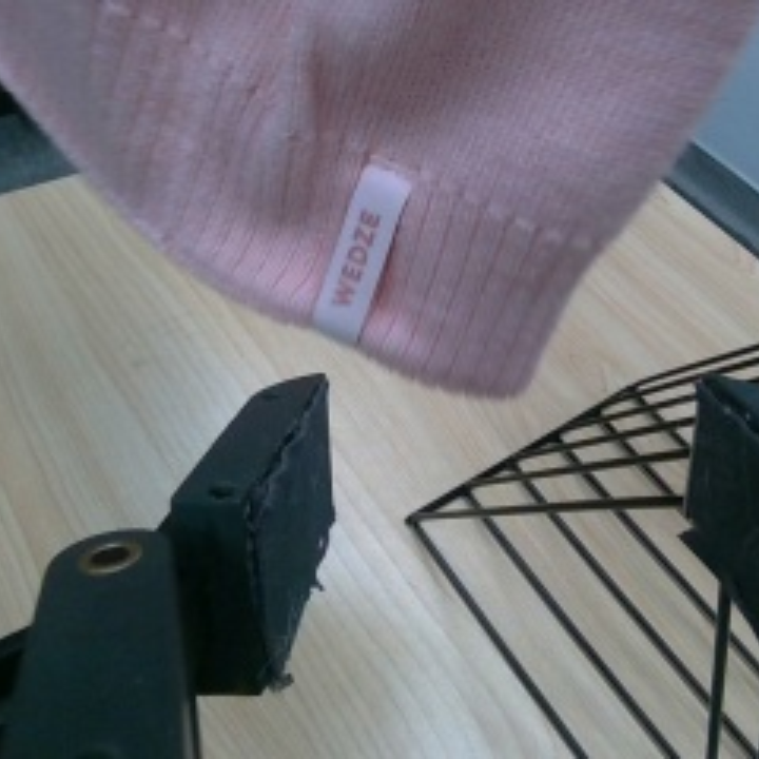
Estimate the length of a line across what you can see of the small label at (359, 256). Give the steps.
Physical size ≈ 3.1 cm
Endpoints: (332, 337), (389, 172)
Size in the image = √((389 - 332)² + (337 - 172)²) = 175 px
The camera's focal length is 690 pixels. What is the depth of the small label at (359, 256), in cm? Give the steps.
Depth = focal length × physical size / size in the image = 690 × 3.1 / 175 = 12.2 cm
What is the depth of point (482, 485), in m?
0.353
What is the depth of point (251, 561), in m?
0.071
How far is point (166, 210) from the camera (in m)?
0.125
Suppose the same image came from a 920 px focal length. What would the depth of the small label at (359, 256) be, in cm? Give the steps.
Depth = focal length × physical size / size in the image = 920 × 3.1 / 175 = 16.3 cm
